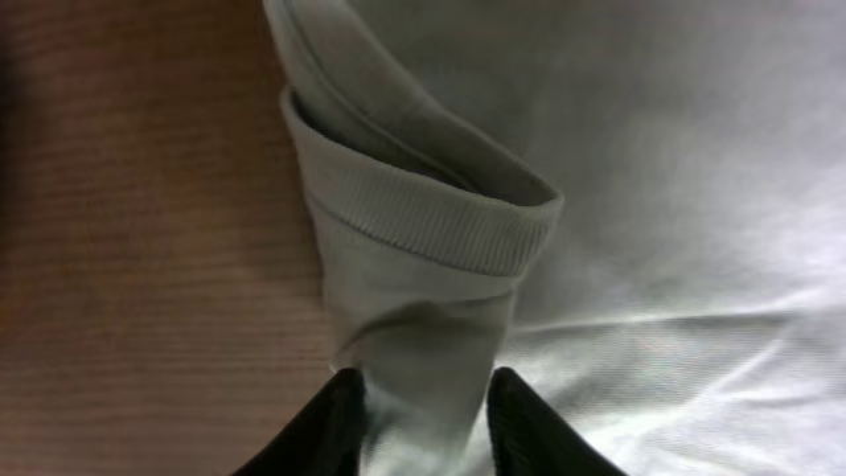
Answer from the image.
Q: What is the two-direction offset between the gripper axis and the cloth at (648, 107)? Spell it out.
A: right: four centimetres and up: six centimetres
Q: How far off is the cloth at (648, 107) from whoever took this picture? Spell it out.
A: eight centimetres
